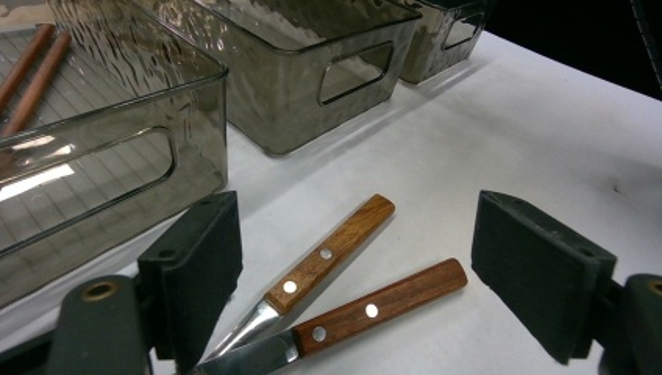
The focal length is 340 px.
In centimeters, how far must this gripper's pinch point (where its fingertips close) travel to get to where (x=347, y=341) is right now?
7.6

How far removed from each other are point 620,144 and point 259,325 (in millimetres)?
396

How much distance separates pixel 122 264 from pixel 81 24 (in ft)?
0.68

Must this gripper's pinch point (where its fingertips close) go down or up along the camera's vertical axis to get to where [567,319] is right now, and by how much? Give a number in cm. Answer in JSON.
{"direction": "down", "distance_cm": 1.9}

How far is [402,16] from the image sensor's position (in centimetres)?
27.8

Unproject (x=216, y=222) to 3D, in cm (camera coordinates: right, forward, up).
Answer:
(-2.7, 8.0, -0.8)

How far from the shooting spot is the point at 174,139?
0.15 metres

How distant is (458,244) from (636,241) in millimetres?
143

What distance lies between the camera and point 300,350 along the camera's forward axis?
0.461ft

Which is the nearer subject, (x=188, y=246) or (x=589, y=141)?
(x=188, y=246)

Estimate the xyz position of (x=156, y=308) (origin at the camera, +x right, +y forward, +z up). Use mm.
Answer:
(-34, 65, -23)

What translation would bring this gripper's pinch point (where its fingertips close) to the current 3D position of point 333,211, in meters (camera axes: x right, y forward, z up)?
(-0.008, 0.096, -0.007)

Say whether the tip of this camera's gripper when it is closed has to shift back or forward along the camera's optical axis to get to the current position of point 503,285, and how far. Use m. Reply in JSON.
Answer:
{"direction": "back", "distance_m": 0.027}

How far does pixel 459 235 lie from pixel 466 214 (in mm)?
20

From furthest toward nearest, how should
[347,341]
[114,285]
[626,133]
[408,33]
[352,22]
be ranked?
[626,133] > [352,22] > [408,33] > [347,341] > [114,285]

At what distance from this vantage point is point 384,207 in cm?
20.7

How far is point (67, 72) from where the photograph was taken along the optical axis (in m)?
0.26

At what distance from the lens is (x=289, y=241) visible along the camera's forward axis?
0.620 feet

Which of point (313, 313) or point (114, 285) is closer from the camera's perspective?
point (114, 285)

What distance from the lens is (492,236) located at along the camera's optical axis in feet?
0.29

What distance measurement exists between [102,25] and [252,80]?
4.80 inches

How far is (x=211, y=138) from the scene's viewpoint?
0.17 meters

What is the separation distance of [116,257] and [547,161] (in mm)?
326

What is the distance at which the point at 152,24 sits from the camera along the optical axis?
0.18 meters

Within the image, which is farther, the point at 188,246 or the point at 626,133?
the point at 626,133

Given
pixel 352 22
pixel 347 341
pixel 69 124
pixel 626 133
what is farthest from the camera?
pixel 626 133

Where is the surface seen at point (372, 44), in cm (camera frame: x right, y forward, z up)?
(2.9, 23.5, 10.0)
